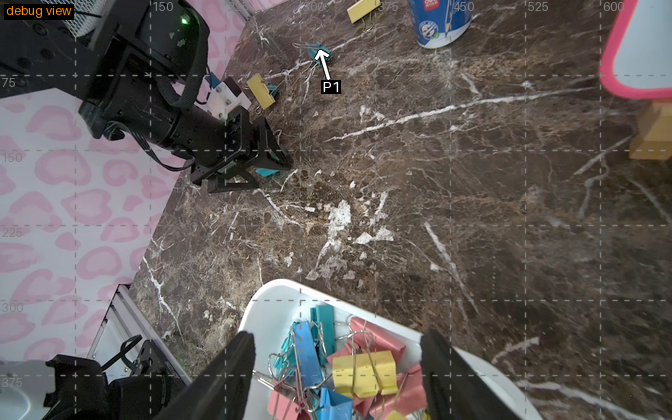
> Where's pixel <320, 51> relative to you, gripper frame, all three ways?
2.7 cm left, 13.5 cm up, 40.5 cm forward
